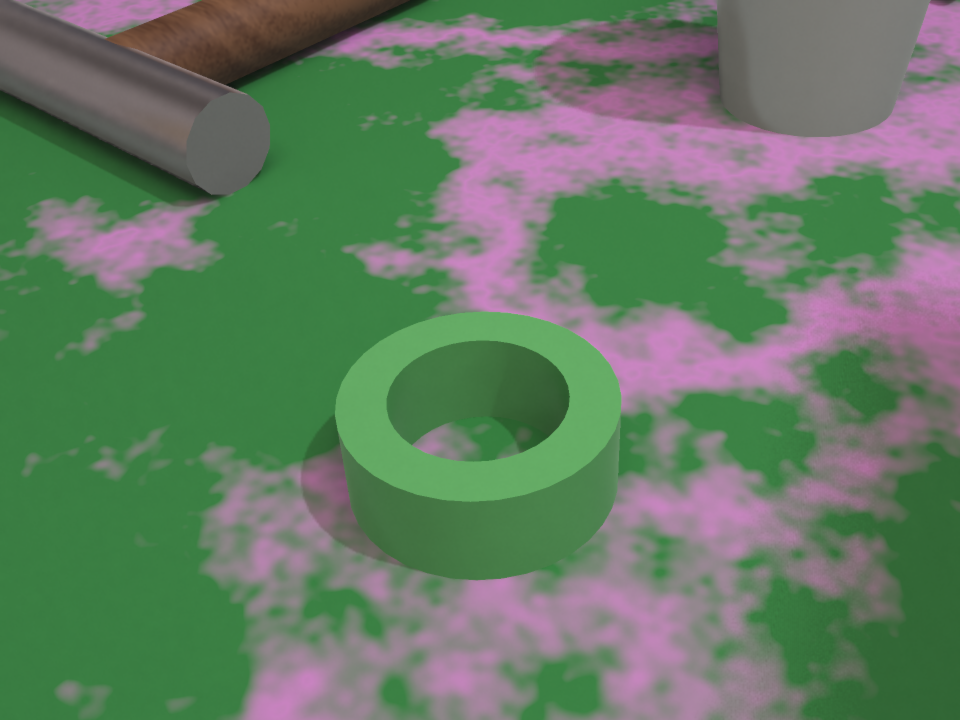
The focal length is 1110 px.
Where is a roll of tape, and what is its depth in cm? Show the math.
Position in the image: (480, 498)
Edge pixels: (340, 446), (618, 446)
Size in pixels = 618 - 340 = 278 px
Actual size ≈ 4.7 cm
Distance = focal length * actual size / size in pixels = 1110 * 4.7 / 278 = 18.8 cm
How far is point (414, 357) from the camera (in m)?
0.203
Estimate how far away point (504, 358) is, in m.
0.208
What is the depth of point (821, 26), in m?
0.276
